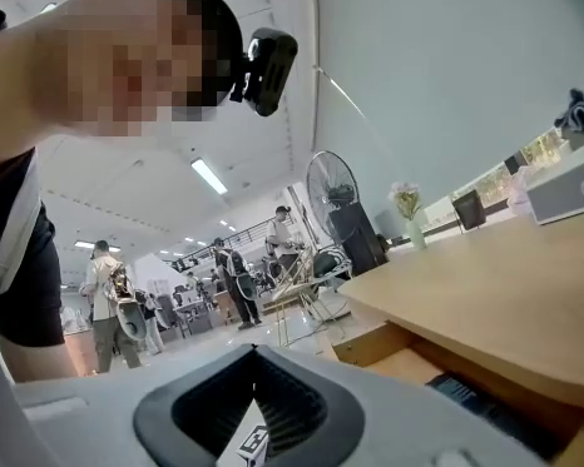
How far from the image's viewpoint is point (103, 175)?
181.4 centimetres

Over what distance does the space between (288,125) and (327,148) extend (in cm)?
71.8

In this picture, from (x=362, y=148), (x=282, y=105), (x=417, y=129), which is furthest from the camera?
(x=282, y=105)

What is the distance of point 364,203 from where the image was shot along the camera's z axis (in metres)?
2.288

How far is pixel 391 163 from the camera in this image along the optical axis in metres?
1.564

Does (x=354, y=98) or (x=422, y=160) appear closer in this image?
(x=422, y=160)

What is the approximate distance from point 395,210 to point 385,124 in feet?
2.637

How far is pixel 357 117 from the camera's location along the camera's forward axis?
64.52 inches

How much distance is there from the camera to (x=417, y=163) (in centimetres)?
129.9

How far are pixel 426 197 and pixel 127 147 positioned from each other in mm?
3191

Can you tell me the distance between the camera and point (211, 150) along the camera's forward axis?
2.647 meters

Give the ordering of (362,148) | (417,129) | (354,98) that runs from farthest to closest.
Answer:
(362,148), (354,98), (417,129)

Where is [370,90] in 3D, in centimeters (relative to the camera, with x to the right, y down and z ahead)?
(65.1, -113.2, 132.1)

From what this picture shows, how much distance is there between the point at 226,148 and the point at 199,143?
457 millimetres

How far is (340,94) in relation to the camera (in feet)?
5.445

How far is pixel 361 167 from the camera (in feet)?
6.565

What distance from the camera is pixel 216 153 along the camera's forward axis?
2.753 metres

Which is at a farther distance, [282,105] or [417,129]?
[282,105]

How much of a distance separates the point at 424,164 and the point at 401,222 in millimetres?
662

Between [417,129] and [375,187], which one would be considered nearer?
[417,129]

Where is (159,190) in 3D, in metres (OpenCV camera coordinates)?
(-2.205, -0.778, 2.728)

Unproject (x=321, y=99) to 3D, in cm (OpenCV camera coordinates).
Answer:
(37.4, -152.1, 197.2)

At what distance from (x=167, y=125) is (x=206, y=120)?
0.502 meters
